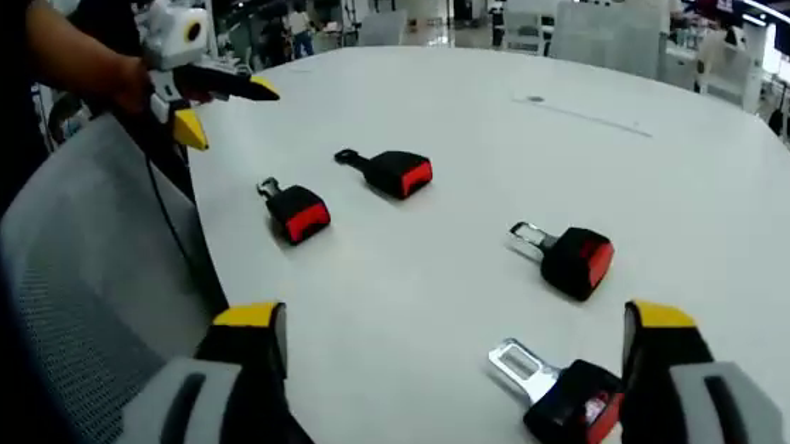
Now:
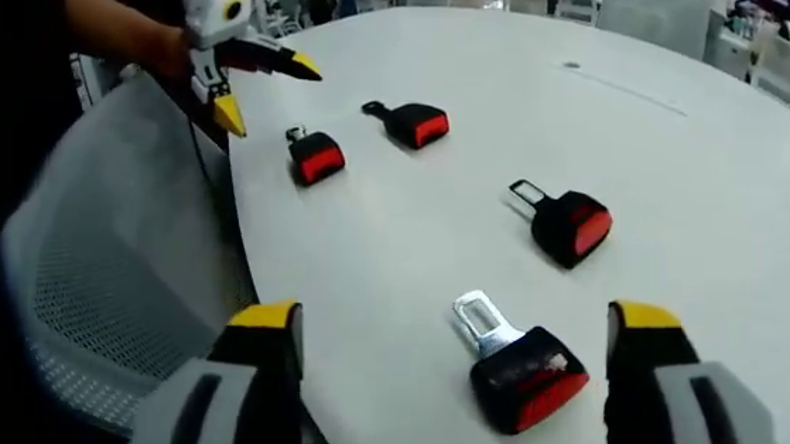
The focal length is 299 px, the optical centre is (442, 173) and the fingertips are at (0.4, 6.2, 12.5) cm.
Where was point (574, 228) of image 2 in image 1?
[585, 263]
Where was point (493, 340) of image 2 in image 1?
[538, 383]
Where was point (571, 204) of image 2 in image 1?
[575, 240]
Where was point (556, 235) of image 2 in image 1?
[566, 272]
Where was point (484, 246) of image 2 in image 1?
[498, 293]
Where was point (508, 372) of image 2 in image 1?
[568, 408]
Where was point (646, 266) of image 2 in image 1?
[650, 285]
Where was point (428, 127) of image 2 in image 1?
[414, 176]
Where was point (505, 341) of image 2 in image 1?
[549, 382]
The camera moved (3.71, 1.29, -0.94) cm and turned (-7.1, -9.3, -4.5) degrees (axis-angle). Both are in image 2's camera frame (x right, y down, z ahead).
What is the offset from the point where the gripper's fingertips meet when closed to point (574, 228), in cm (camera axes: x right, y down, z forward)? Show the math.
In image 1: (585, 263)
Lens distortion: too large to triangulate
Estimated depth: about 18.1 cm
Right of the camera: about 8.7 cm
Down from the camera: about 3.6 cm
From the fingertips = (right, down, depth) - fingertips = (8.7, 3.6, 18.1) - (0.4, 6.2, 12.5) = (8.3, -2.6, 5.6) cm
Between the fingers? no
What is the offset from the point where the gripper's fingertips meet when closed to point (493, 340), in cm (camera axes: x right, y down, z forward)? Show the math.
In image 1: (538, 383)
Lens distortion: too large to triangulate
Estimated depth: about 14.9 cm
Right of the camera: about 2.9 cm
Down from the camera: about 9.5 cm
From the fingertips = (right, down, depth) - fingertips = (2.9, 9.5, 14.9) - (0.4, 6.2, 12.5) = (2.5, 3.3, 2.4) cm
Between the fingers? no
